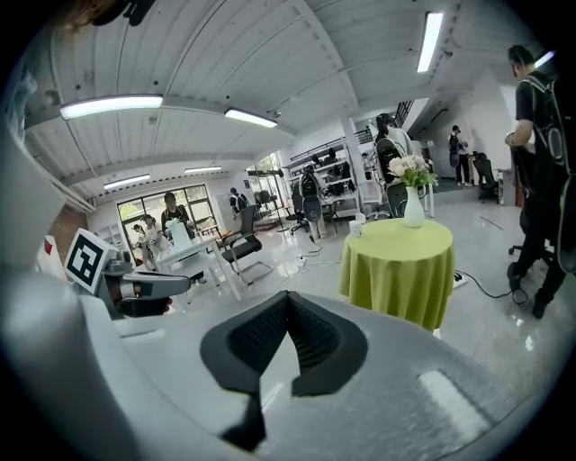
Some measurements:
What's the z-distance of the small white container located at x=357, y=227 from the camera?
0.62 m
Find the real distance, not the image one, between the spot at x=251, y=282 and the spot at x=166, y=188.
4.87 m
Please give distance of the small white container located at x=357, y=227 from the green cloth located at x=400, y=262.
0.28 m
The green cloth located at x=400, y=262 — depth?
0.37 m
